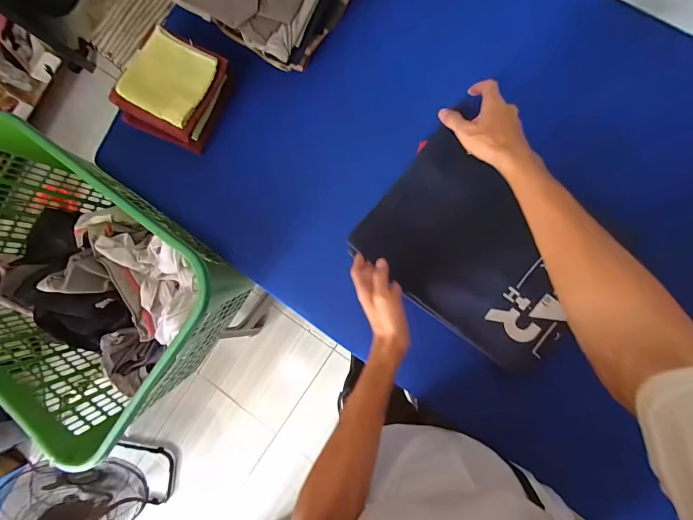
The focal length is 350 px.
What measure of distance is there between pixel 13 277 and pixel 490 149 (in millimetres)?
966

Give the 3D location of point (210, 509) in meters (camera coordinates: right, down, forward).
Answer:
(-0.569, 1.041, 1.478)

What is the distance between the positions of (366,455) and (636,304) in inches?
12.28

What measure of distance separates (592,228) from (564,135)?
1.096ft

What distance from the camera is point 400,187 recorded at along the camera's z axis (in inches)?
21.13

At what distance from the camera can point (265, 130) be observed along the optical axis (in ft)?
2.166

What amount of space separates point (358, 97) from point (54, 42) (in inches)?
60.57

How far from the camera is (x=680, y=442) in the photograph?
0.222 m

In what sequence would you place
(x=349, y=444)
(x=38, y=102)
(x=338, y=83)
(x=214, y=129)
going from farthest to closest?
(x=38, y=102) → (x=338, y=83) → (x=214, y=129) → (x=349, y=444)

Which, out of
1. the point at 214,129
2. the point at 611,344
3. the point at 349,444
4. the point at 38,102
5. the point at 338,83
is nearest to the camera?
the point at 611,344

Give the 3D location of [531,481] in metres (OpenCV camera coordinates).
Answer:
(0.237, 0.282, 0.451)

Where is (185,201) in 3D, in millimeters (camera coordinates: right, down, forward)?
(-273, -100, 600)

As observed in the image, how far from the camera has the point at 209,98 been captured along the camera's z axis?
0.569 m

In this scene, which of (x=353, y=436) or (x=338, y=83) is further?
(x=338, y=83)

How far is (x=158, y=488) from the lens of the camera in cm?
143.9

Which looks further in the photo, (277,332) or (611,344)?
(277,332)

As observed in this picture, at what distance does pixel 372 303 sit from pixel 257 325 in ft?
3.231

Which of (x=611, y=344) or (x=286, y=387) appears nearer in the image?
(x=611, y=344)

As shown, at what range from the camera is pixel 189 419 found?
4.816 ft

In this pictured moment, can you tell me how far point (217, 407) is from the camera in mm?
1476

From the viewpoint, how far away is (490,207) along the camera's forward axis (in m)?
0.515

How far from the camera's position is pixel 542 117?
0.596 metres

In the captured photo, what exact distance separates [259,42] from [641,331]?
580 mm
